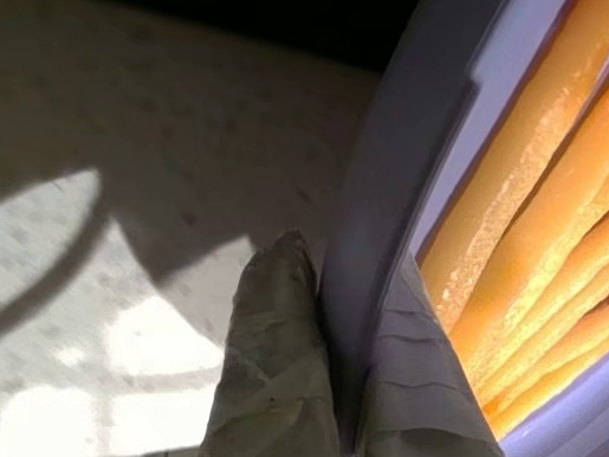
Between the surface at (x=525, y=450) and the surface at (x=569, y=188), the lens is nearest to the surface at (x=569, y=188).
The surface at (x=525, y=450) lies at a distance from the surface at (x=527, y=321) of about 7.3 centimetres.
The depth of the surface at (x=24, y=120) is 12.6 centimetres.
Of the surface at (x=580, y=438) and the surface at (x=180, y=386), the camera is farther from the surface at (x=580, y=438).
Along the camera's viewing axis, the surface at (x=527, y=321) is 17.5 centimetres out.
